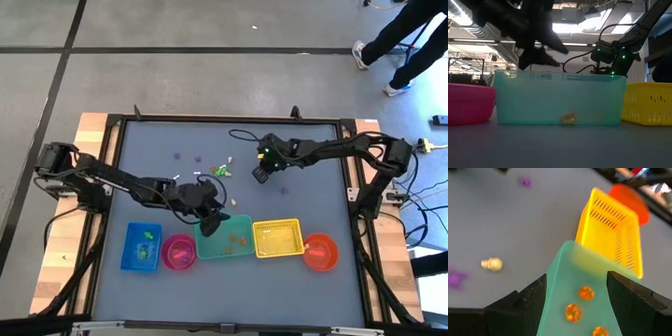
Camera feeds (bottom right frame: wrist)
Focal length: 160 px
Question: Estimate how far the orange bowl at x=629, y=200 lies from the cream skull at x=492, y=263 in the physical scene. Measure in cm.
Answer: The Euclidean distance from the cream skull at x=492, y=263 to the orange bowl at x=629, y=200 measures 37.4 cm.

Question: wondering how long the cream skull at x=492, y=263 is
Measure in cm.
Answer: The object referred to as the cream skull at x=492, y=263 is roughly 2.6 cm long.

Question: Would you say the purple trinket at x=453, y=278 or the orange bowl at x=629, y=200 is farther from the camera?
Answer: When the purple trinket at x=453, y=278 and the orange bowl at x=629, y=200 are compared by camera distance, the farther is the orange bowl.

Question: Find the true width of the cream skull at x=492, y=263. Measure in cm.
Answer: The cream skull at x=492, y=263 has a width of 1.6 cm.

